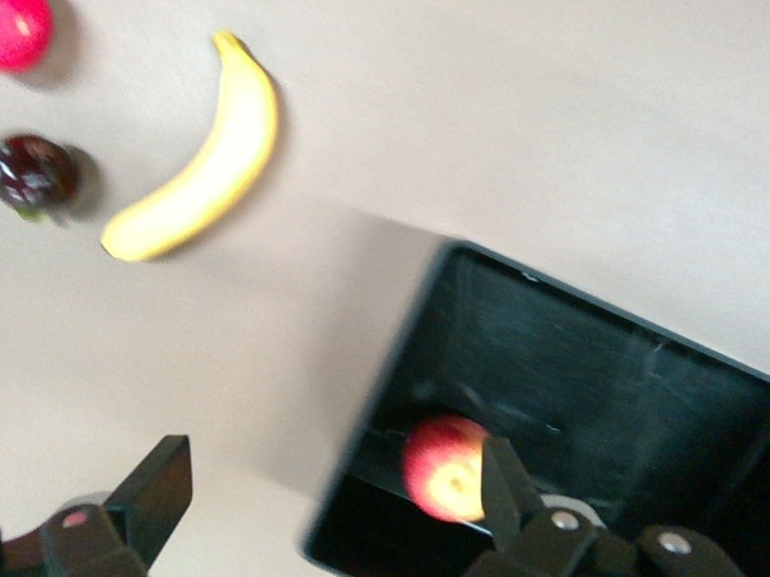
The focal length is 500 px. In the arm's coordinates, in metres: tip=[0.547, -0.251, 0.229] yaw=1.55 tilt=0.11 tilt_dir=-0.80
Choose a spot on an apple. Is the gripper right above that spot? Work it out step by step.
Apple: pixel (443, 448)
Where the gripper would land: (377, 304)
Gap right in the image ≈ 0.050 m
Gap up in the image ≈ -0.093 m
Image right, in the arm's axes = (cos(yaw), sin(yaw)) = (cos(1.55), sin(1.55)) = (0.021, 1.000)
Image up, in the arm's axes = (-sin(yaw), cos(yaw)) = (-1.000, 0.021)
Move = gap right × image right + gap up × image up = 0.050 × (0.021, 1.000) + (-0.093) × (-1.000, 0.021) = (0.094, 0.048) m
Goal = tip + move = (0.547, -0.251) + (0.094, 0.048) = (0.641, -0.203) m
Length of the move = √(0.094² + 0.048²) = 0.106 m
Lined up (within 0.02 m)? 0.106 ≥ 0.02, so no
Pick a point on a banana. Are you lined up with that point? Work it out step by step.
Banana: pixel (237, 149)
Where the gripper would land: (377, 304)
Gap right in the image ≈ -0.098 m
Gap up in the image ≈ 0.121 m
Image right, in the arm's axes = (cos(yaw), sin(yaw)) = (cos(1.55), sin(1.55)) = (0.021, 1.000)
Image up, in the arm's axes = (-sin(yaw), cos(yaw)) = (-1.000, 0.021)
Move = gap right × image right + gap up × image up = -0.098 × (0.021, 1.000) + 0.121 × (-1.000, 0.021) = (-0.123, -0.095) m
Goal = tip + move = (0.547, -0.251) + (-0.123, -0.095) = (0.424, -0.346) m
Length of the move = √((-0.123)² + (-0.095)²) = 0.155 m
Lined up (within 0.02 m)? 0.155 ≥ 0.02, so no
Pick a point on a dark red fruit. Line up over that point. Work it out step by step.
Dark red fruit: pixel (33, 175)
Where the gripper would land: (377, 304)
Gap right in the image ≈ -0.242 m
Gap up in the image ≈ 0.106 m
Image right, in the arm's axes = (cos(yaw), sin(yaw)) = (cos(1.55), sin(1.55)) = (0.021, 1.000)
Image up, in the arm's axes = (-sin(yaw), cos(yaw)) = (-1.000, 0.021)
Move = gap right × image right + gap up × image up = -0.242 × (0.021, 1.000) + 0.106 × (-1.000, 0.021) = (-0.111, -0.240) m
Goal = tip + move = (0.547, -0.251) + (-0.111, -0.240) = (0.436, -0.491) m
Length of the move = √((-0.111)² + (-0.240)²) = 0.264 m
Lined up before the move (within 0.02 m)? 0.264 ≥ 0.02, so no
